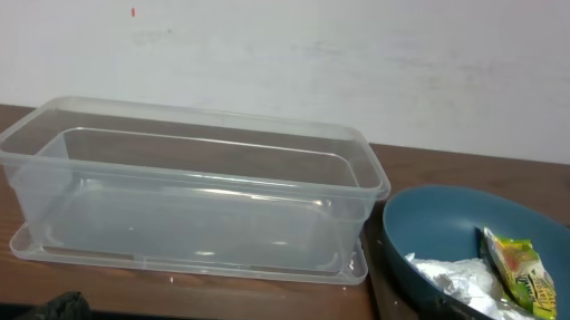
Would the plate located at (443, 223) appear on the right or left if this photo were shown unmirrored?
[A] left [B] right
[B]
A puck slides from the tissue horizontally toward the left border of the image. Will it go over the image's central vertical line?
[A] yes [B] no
[A]
